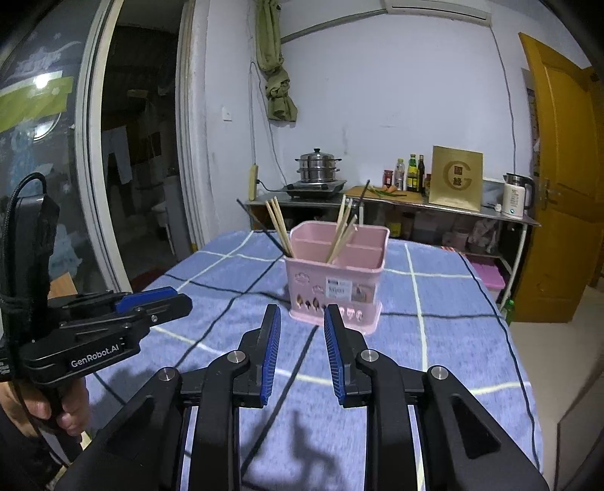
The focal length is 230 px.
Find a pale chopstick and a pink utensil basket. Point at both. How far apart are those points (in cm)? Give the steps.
Pale chopstick: at (342, 241), depth ≈ 33.9 cm
Pink utensil basket: at (349, 282), depth ≈ 31.0 cm
Offset across the image ≈ 5.7 cm
Depth offset = 33.9 - 31.0 = 2.9 cm
Straight-line distance = √(offset across the image² + depth offset²) = √(5.7² + 2.9²) = 6.4 cm
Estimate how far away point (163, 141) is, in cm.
237.0
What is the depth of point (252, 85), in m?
1.287
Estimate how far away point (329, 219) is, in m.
1.387
